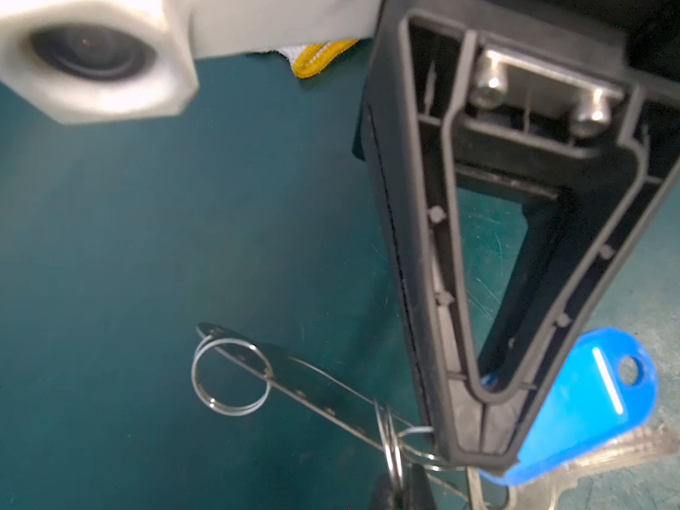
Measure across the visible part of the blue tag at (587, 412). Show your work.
Actual size ≈ 3.5 cm
Edges: (543, 473), (639, 343)
Apparent size = sqrt((639 - 543)^2 + (473 - 343)^2) = 162 px
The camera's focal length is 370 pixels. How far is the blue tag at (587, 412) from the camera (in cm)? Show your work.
Distance from the camera = focal length * actual size / apparent size = 370 * 3.5 / 162 = 8.0 cm
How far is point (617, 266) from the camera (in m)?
0.077
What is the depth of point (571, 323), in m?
0.077
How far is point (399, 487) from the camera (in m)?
0.090
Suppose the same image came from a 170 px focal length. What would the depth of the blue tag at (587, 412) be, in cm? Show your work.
Distance from the camera = focal length * actual size / apparent size = 170 * 3.5 / 162 = 3.7 cm
